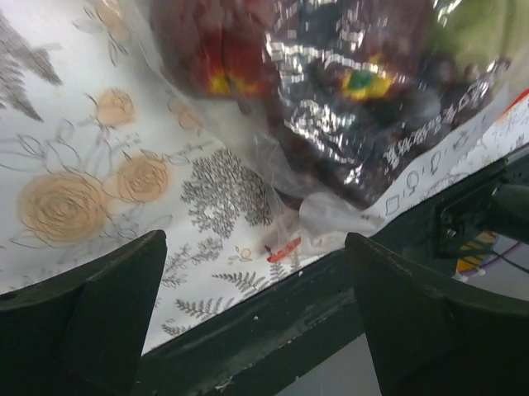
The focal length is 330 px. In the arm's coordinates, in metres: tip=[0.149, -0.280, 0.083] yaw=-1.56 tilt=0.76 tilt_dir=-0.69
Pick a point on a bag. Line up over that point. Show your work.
Bag: pixel (351, 102)
Spot straight below the gripper: (201, 202)
Error right in the image ≈ 0.039 m
Error up in the image ≈ 0.061 m
Image right, in the arm's axes = (cos(yaw), sin(yaw)) = (cos(-1.56), sin(-1.56)) = (0.011, -1.000)
Image up, in the arm's axes = (-sin(yaw), cos(yaw)) = (1.000, 0.011)
Move = error right × image right + error up × image up = 0.039 × (0.011, -1.000) + 0.061 × (1.000, 0.011) = (0.061, -0.038) m
Target = tip + move = (0.149, -0.280) + (0.061, -0.038) = (0.210, -0.318) m
Distance to move = √(0.061² + (-0.038)²) = 0.072 m
Lined up before moving (within 0.02 m)? 0.072 ≥ 0.02, so no
